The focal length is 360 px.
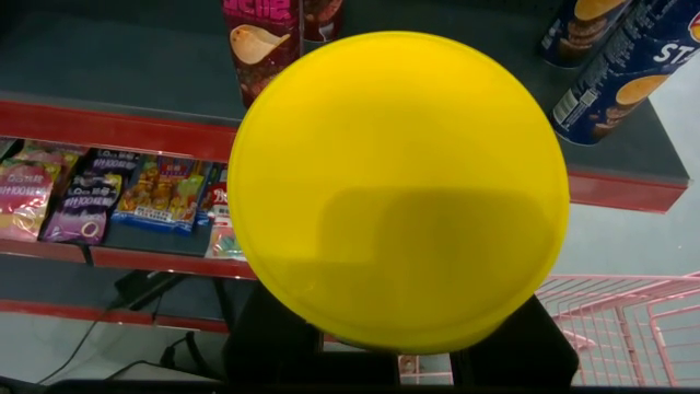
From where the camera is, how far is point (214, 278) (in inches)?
43.83

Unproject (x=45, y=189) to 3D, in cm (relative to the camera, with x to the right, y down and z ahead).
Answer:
(-63.2, -3.1, 74.1)

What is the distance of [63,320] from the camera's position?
1.084 meters

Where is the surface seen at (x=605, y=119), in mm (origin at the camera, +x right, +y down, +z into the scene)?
(277, -93, 394)

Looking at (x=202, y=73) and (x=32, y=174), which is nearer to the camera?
(x=202, y=73)

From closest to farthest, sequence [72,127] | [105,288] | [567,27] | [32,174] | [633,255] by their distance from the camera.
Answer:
[72,127], [567,27], [32,174], [105,288], [633,255]

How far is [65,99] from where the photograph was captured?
38.1 centimetres

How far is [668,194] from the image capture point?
42.7 cm

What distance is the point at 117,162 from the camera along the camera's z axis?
2.640 feet

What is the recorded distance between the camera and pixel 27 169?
75.2 cm

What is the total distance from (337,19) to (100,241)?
2.106 feet

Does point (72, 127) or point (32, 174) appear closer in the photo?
point (72, 127)

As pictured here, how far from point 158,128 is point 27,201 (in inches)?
22.96

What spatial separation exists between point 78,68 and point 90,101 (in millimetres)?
61

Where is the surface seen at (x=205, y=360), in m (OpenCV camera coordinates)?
(-0.438, 0.467, 1.082)

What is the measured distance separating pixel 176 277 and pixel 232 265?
44.9cm

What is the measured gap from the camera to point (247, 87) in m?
0.350

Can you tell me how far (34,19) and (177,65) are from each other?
19.6cm

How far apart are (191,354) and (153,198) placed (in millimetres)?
567

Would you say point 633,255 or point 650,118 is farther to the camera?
point 633,255

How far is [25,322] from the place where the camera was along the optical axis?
108.4cm

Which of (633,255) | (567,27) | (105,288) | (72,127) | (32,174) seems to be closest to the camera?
(72,127)

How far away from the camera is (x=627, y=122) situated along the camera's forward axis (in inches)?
17.89
